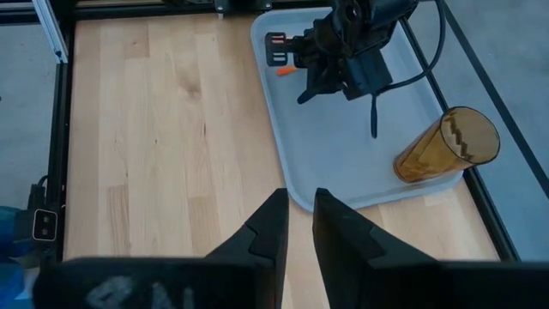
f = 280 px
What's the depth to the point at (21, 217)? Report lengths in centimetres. 38 centimetres
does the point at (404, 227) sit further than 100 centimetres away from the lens no
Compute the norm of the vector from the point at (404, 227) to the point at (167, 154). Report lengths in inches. 18 inches
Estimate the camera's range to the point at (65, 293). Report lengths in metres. 0.03 metres
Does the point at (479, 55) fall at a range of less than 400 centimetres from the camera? yes
